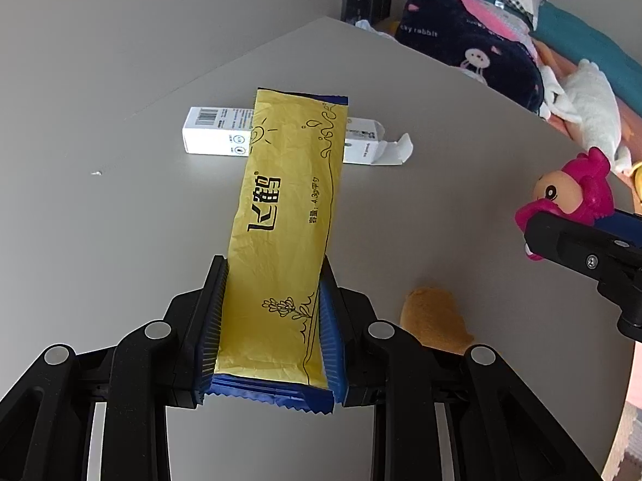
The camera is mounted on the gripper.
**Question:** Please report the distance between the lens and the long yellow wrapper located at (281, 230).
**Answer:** The long yellow wrapper located at (281, 230) sits about 11.8 cm away.

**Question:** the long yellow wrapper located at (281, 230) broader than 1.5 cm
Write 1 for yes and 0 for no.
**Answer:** 1

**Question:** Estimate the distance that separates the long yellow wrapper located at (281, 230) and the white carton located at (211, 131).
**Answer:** 13.5 cm or so.

